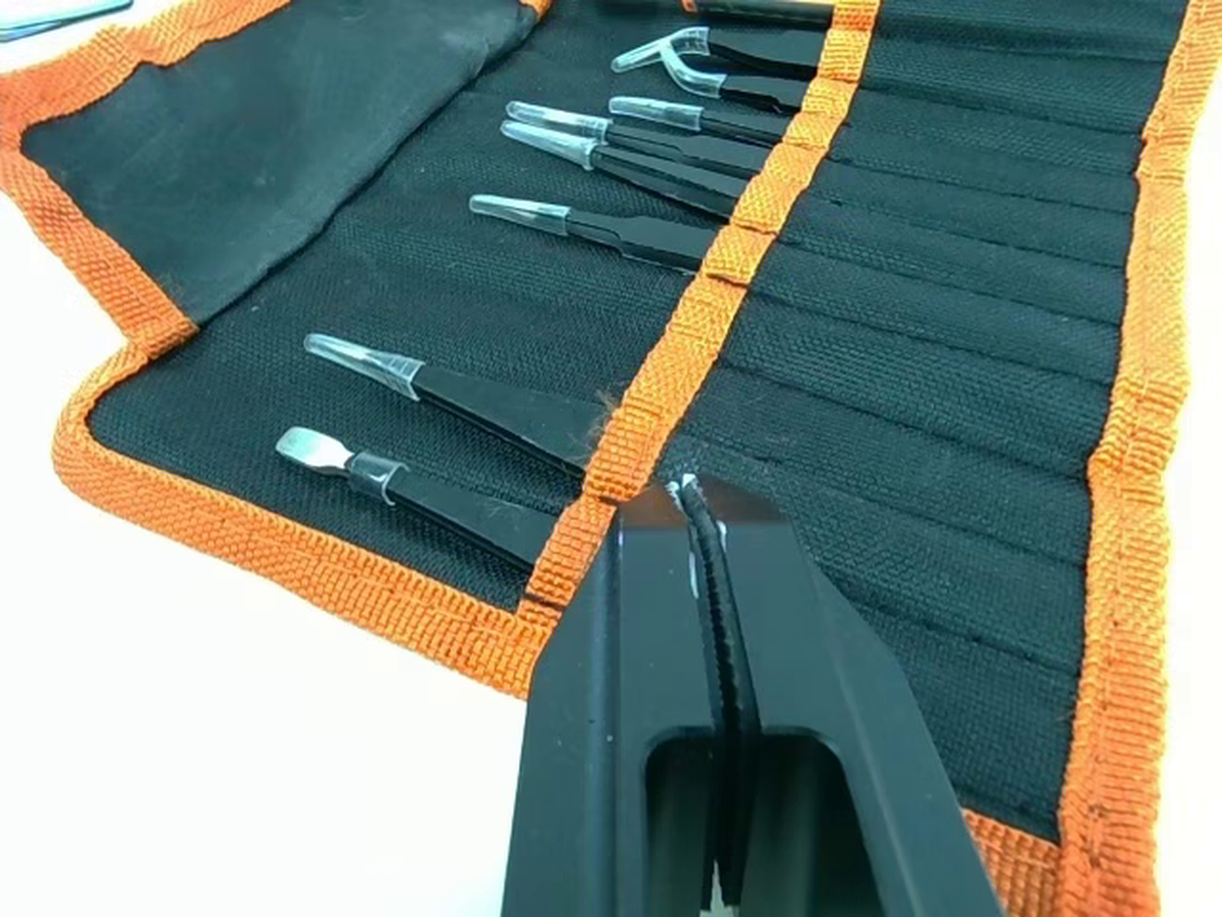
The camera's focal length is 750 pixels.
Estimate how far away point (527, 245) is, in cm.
15.2
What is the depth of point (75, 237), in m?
0.15
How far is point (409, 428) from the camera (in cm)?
12.3
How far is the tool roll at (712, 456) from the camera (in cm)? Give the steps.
True size ≈ 17.3 cm
Edges: (56, 456), (1165, 456)
Size in pixels = 1165 − 56 = 1109 px
Distance = focal length × true size ÷ size in pixels = 750 × 17.3 ÷ 1109 = 11.7 cm
